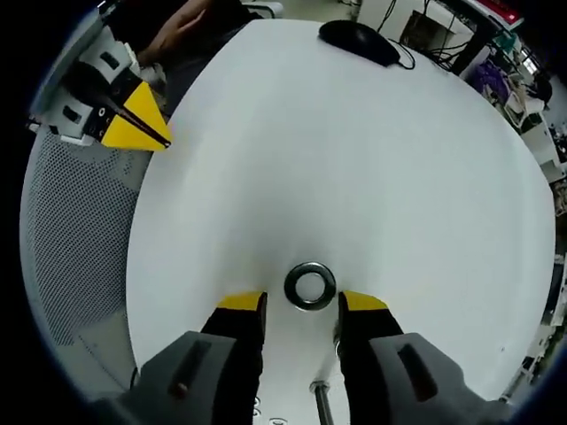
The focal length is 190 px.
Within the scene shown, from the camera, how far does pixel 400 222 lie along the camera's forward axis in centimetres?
13.4

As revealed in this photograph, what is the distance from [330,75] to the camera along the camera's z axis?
160mm

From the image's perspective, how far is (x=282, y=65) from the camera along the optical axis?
16.3 cm

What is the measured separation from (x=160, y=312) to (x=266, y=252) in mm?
122

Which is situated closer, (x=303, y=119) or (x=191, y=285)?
(x=191, y=285)

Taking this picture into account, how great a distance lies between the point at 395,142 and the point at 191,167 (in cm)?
18.4

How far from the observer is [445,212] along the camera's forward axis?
0.134 metres

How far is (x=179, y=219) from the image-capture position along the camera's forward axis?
13.5cm

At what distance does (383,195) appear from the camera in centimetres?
13.7

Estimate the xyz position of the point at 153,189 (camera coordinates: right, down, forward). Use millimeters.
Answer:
(-133, -21, 140)

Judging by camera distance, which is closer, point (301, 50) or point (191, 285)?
point (191, 285)

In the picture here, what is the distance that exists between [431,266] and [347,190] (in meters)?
0.103

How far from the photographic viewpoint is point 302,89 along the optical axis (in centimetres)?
15.5

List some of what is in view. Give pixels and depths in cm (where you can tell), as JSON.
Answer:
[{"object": "threaded stud", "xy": [321, 403]}, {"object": "washer", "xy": [310, 285], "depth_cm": 12.6}]

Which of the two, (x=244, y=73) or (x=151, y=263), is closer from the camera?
(x=151, y=263)

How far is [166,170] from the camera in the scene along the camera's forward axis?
143mm

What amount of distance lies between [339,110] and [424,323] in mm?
215

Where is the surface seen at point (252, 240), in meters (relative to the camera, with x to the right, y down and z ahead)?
(-0.030, 0.021, 0.132)
